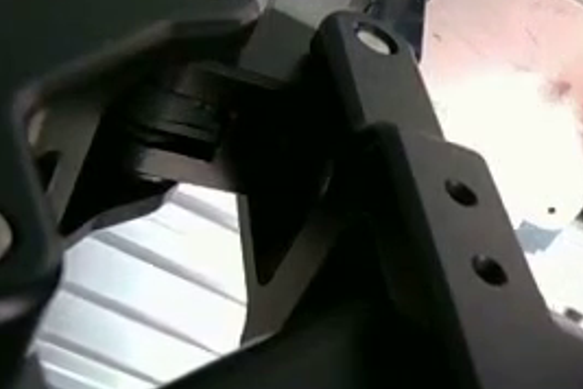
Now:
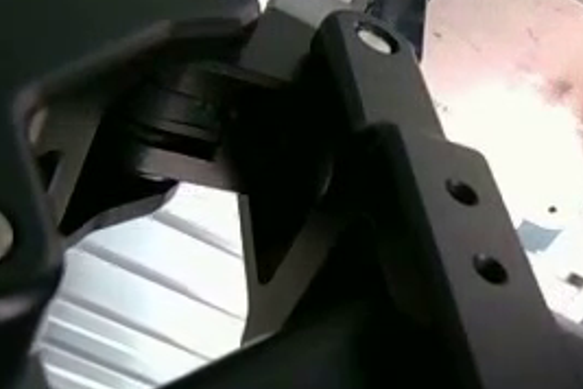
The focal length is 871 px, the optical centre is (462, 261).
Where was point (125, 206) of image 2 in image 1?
on the gripper
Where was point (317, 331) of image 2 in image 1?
on the gripper
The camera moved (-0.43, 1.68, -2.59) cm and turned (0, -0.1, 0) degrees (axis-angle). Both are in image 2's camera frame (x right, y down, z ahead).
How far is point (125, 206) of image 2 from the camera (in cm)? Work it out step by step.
In image 1: it moves with the camera, so can't triangulate
Depth by eye ≈ 11.3 cm
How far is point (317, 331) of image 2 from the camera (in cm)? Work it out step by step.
In image 1: it moves with the camera, so can't triangulate
Depth by eye ≈ 8.0 cm
